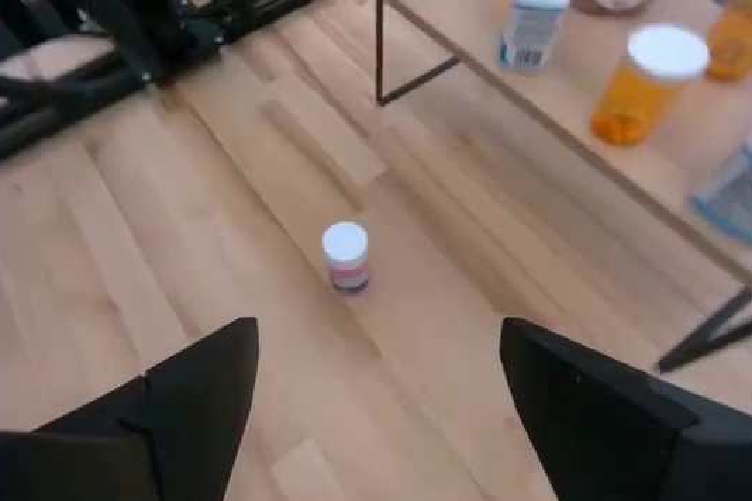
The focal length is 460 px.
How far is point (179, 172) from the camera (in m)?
0.53
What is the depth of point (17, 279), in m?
0.48
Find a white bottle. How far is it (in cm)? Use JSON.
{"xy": [534, 26], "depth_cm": 32.6}
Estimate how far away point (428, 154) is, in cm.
51.5
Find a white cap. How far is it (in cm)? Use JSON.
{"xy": [669, 54], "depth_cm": 27.0}
